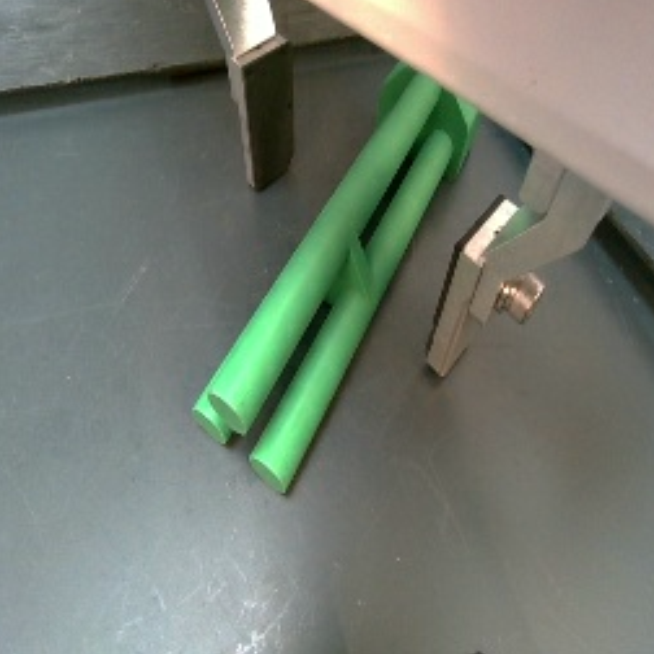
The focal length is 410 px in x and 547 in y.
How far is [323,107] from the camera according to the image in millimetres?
197

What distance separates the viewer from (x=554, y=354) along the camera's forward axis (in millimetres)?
139

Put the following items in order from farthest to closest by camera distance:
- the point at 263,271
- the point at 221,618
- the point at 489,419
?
the point at 263,271
the point at 489,419
the point at 221,618

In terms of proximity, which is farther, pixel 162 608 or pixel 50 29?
pixel 50 29

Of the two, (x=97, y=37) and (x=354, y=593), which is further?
(x=97, y=37)

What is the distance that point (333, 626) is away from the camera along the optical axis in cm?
9.8

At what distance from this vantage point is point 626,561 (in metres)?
0.109

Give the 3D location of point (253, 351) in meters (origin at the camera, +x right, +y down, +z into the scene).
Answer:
(-0.018, 0.004, 0.098)

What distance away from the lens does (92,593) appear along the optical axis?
98mm

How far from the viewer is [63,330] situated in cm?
13.1

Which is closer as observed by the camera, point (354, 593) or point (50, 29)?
point (354, 593)

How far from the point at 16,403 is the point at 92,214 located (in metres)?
0.062

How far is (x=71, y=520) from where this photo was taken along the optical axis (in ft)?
0.345

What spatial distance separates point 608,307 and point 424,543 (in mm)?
101

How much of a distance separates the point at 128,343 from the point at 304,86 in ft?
0.432

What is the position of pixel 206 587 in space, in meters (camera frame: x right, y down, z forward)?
(-0.030, 0.049, 0.100)

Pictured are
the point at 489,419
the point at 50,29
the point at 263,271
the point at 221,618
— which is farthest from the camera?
the point at 50,29

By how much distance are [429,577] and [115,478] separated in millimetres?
87

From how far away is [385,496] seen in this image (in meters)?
0.113

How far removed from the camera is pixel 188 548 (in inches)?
4.10

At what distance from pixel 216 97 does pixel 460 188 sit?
119 millimetres

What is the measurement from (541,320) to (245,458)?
108 mm

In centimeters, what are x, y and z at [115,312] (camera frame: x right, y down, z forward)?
(-7.1, -0.4, 13.6)
